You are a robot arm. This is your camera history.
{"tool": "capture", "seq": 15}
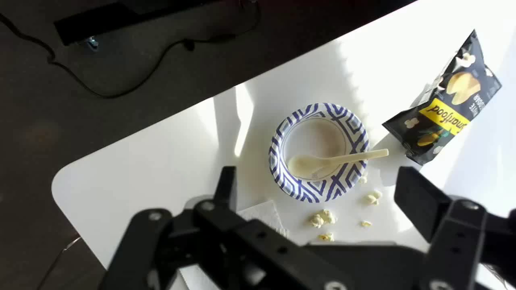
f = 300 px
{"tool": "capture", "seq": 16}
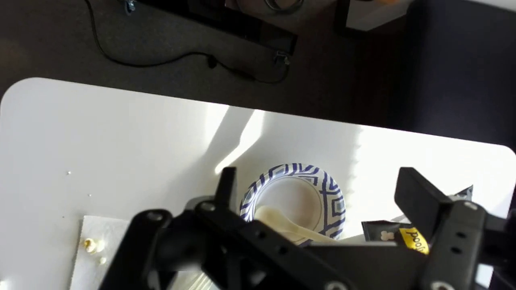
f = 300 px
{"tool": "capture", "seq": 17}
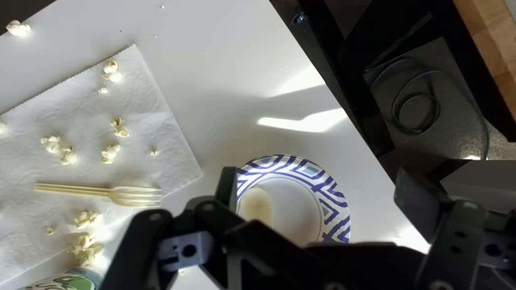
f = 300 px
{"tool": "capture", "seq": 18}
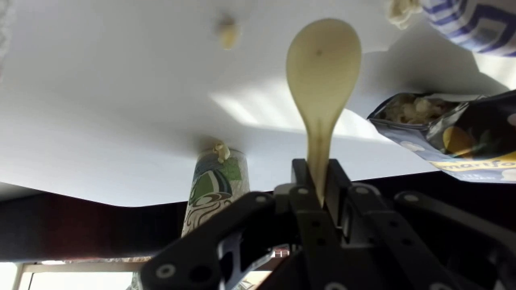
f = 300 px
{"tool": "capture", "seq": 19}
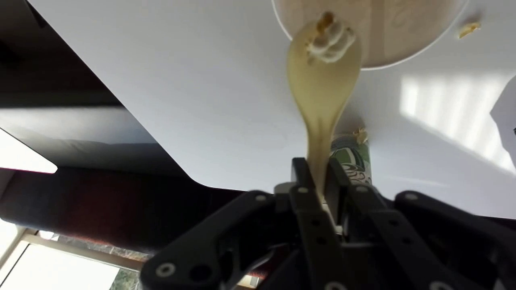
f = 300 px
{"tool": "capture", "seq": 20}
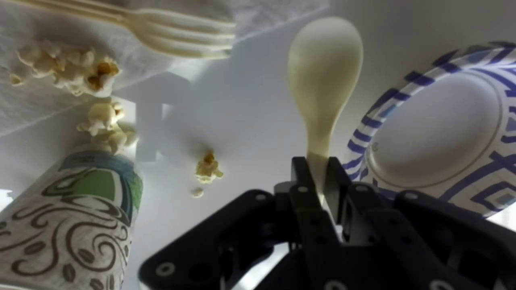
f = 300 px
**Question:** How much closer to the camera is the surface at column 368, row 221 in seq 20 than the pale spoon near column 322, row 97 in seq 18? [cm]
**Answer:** 4.1 centimeters

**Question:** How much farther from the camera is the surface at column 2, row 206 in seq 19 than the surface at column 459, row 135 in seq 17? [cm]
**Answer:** 51.0 centimeters

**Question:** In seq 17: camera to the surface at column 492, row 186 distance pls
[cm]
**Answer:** ~75.6 centimeters

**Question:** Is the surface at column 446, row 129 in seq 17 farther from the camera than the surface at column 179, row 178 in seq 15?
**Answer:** yes

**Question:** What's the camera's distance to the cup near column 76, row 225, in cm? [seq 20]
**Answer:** ~14.8 centimeters

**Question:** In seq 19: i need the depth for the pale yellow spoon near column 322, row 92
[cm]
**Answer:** ~14.3 centimeters

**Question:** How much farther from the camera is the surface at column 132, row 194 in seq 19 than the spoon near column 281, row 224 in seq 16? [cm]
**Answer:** 84.4 centimeters

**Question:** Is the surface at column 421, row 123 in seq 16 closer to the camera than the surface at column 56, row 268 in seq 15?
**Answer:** yes

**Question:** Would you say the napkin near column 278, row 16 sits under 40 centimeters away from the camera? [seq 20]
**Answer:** yes

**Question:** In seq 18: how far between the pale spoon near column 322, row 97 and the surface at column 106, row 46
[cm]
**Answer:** ~13.2 centimeters

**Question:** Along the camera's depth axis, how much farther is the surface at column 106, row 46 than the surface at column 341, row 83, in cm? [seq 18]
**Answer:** ~3.7 centimeters

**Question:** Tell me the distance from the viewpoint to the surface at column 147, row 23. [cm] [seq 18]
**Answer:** ~16.1 centimeters

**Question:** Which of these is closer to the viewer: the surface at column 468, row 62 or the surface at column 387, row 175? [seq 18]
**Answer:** the surface at column 468, row 62

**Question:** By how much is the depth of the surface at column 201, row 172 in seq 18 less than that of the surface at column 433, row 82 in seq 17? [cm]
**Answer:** 76.3 centimeters

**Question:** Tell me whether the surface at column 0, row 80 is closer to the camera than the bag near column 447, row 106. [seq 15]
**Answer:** no

